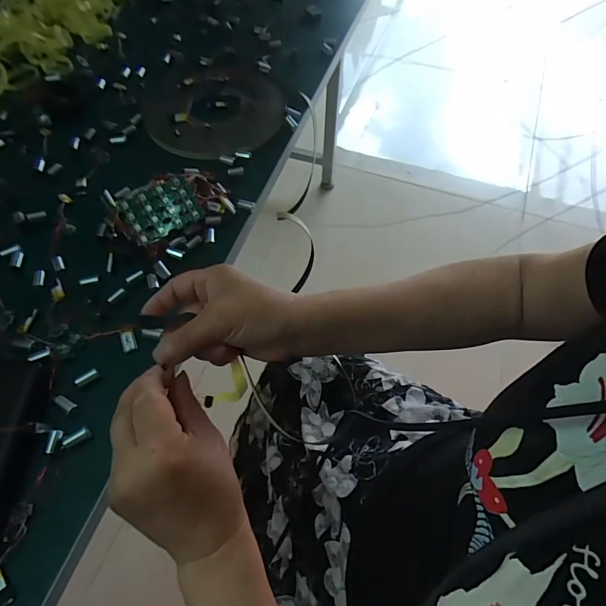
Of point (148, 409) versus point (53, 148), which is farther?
point (53, 148)

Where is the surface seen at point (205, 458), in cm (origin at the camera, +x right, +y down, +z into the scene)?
(-5.6, 8.9, 23.0)

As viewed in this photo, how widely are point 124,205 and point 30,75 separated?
1.212 feet

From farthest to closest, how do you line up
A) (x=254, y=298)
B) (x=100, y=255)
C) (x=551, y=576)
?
(x=100, y=255)
(x=254, y=298)
(x=551, y=576)

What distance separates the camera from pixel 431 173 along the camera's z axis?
1.434 meters

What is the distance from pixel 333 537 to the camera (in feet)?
1.300

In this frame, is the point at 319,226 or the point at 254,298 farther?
the point at 319,226

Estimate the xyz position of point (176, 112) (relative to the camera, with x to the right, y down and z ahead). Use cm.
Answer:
(-17.0, -25.6, 54.0)

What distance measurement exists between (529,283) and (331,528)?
0.988ft

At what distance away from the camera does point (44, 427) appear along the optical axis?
13.23 inches

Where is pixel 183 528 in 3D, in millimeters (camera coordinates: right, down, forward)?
(-66, 125, 223)

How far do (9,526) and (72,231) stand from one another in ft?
0.960

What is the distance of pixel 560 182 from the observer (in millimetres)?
1495

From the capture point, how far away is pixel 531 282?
30.7cm

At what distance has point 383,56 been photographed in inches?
73.34

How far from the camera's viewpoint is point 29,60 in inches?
24.27

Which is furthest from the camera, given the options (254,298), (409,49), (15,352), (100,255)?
(409,49)

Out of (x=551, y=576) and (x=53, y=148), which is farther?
(x=53, y=148)

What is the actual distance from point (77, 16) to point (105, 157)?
1.035 feet

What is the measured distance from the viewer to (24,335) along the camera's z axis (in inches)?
15.12

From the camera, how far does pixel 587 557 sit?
0.152 metres

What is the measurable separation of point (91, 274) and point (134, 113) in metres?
0.263

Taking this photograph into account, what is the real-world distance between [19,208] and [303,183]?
3.356 feet
